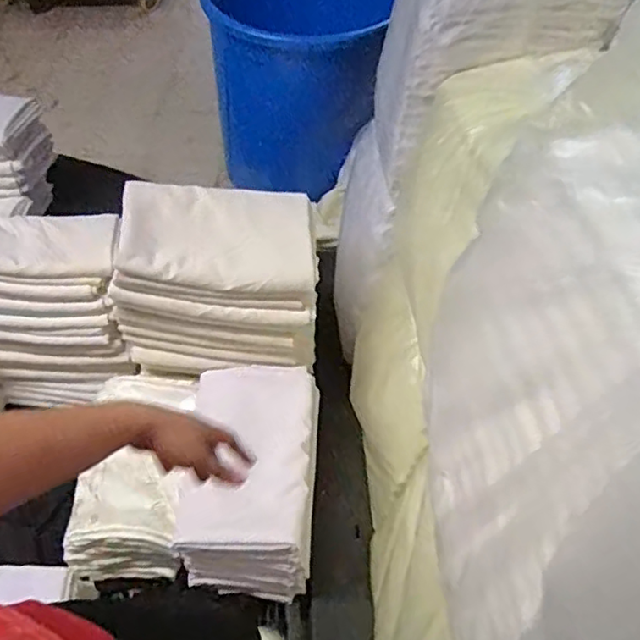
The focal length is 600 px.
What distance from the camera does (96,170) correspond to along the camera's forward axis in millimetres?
1995

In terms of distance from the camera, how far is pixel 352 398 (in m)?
1.44

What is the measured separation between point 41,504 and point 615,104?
4.485ft

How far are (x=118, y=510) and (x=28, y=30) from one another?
2.15m

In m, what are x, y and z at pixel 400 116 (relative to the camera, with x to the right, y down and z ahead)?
(0.141, -0.371, 1.114)

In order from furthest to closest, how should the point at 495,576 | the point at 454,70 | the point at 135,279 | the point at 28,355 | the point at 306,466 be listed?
the point at 28,355
the point at 306,466
the point at 135,279
the point at 454,70
the point at 495,576

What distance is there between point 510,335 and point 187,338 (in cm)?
77.5

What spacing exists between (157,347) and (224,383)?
6.78 inches

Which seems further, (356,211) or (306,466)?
(356,211)

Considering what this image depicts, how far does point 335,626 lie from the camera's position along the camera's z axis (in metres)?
1.32

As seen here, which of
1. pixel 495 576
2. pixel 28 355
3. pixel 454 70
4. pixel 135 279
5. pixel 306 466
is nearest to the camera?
pixel 495 576

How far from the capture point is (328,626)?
4.352ft

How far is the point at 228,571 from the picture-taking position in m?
1.23

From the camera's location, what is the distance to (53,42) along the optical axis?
243.7cm

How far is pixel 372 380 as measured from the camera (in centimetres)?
128.9

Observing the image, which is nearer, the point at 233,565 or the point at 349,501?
the point at 233,565

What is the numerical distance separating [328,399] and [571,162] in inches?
38.81

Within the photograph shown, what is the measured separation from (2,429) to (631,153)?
1.984 feet

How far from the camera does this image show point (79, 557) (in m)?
1.21

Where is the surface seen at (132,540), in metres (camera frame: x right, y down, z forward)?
(-0.377, 0.439, 1.186)

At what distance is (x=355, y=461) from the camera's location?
1.47m

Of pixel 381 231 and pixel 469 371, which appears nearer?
pixel 469 371

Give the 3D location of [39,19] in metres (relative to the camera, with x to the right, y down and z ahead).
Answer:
(-1.184, -1.273, 2.316)
